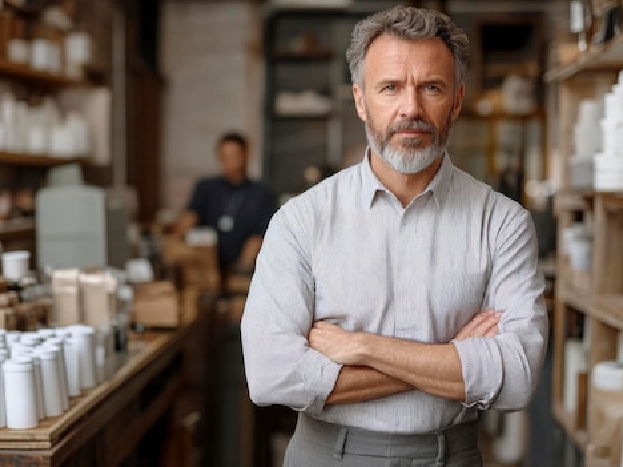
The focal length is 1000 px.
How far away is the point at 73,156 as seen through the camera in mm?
6035

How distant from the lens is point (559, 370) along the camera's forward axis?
4483mm

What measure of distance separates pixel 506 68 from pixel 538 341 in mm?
6536

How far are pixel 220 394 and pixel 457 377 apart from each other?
3.97m

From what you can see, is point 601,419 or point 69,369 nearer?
point 69,369

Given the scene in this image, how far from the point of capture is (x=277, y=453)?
580 cm

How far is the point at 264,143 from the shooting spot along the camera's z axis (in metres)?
8.59

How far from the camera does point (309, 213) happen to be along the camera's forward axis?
226cm

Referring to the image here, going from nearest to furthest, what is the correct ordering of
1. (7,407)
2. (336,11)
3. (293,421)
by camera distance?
(7,407)
(293,421)
(336,11)

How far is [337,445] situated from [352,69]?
850 mm

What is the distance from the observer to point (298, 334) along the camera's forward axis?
217cm

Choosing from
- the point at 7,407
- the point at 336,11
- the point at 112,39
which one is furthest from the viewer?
the point at 336,11

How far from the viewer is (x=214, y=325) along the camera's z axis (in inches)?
232

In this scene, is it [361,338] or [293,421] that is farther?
[293,421]

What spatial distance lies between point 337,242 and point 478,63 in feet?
21.3

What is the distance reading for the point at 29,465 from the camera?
2.52 meters

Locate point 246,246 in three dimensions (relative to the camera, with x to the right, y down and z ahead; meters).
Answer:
(-0.46, 0.09, 7.05)

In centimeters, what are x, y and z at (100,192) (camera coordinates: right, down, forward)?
(-97, -19, 454)

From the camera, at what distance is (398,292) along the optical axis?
2.21 metres

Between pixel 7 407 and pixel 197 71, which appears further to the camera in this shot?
pixel 197 71

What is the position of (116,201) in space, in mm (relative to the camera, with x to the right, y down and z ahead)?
(-937, -154, 4776)

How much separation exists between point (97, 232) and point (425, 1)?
4.59 m

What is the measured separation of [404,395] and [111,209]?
9.09 feet
